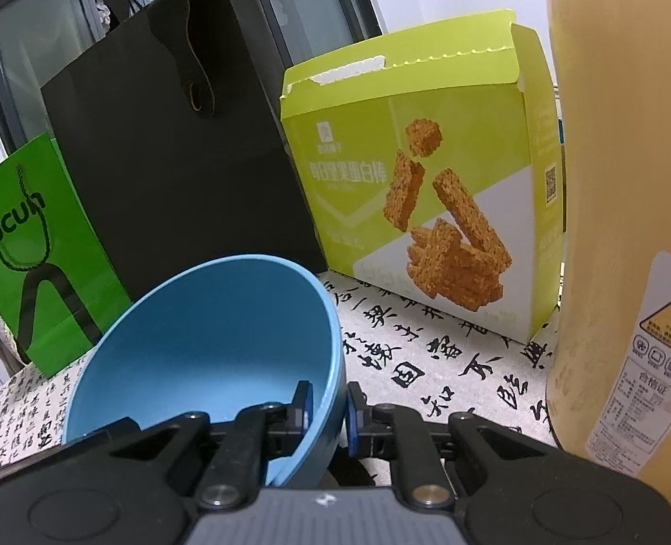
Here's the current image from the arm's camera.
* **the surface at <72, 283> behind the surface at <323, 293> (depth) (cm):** 21.9
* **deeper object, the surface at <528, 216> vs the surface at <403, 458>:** surface at <528, 216>
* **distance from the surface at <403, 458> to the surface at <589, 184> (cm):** 10.0
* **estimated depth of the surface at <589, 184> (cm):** 9.2
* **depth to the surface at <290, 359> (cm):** 18.1
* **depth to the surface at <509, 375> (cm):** 18.8
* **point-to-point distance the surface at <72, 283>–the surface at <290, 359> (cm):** 35.2
